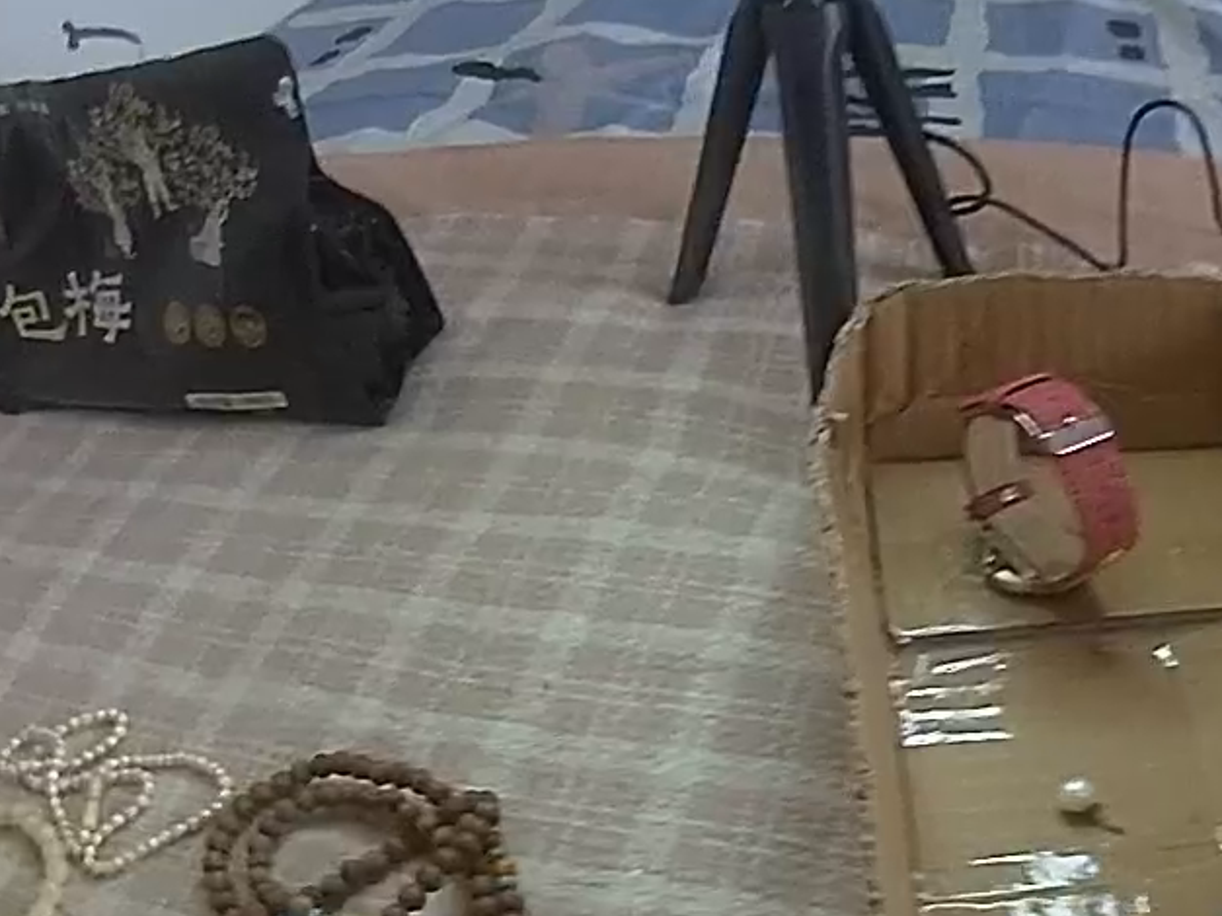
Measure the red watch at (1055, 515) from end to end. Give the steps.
Actual span ≈ 5.7 cm
Opposite edges: (1012, 383), (1079, 587)
Apparent span = √((1079 − 1012)² + (587 − 383)²) = 215 px
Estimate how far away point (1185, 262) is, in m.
0.454
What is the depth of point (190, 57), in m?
0.343
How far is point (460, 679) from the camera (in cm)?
33.7
